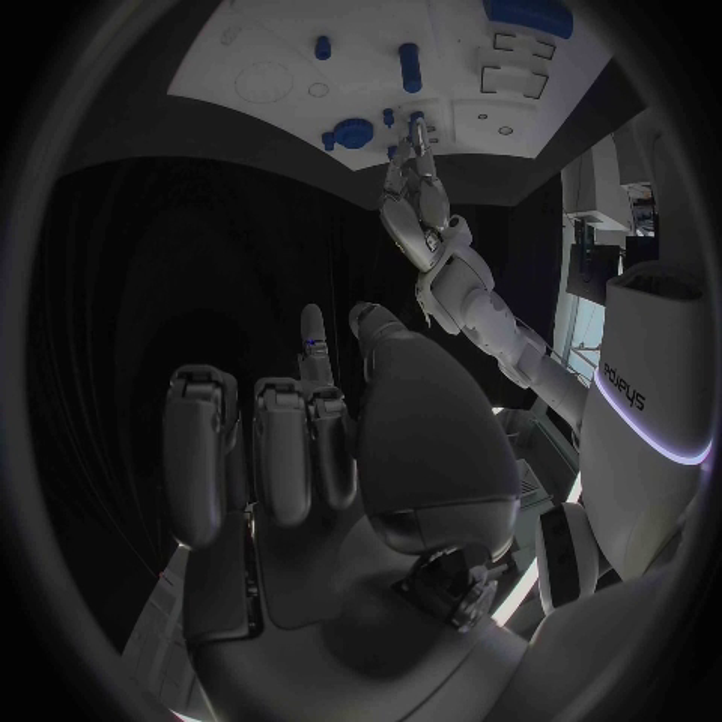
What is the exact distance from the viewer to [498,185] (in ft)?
1.282

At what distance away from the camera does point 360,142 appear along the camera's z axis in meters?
0.241

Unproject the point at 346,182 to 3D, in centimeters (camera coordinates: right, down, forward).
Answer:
(-2.8, -38.6, 46.7)

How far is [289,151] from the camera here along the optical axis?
27.4cm

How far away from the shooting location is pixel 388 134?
0.817ft

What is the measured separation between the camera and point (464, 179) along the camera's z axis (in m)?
0.406

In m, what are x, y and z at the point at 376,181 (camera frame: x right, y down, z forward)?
(0.054, -0.394, 0.471)

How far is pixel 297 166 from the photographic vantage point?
0.336 metres

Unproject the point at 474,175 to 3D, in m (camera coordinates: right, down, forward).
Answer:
(0.289, -0.365, 0.367)

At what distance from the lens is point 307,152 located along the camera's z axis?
0.291 meters

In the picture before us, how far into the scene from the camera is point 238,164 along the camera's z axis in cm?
26.8

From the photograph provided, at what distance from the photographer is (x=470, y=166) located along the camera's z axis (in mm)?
325
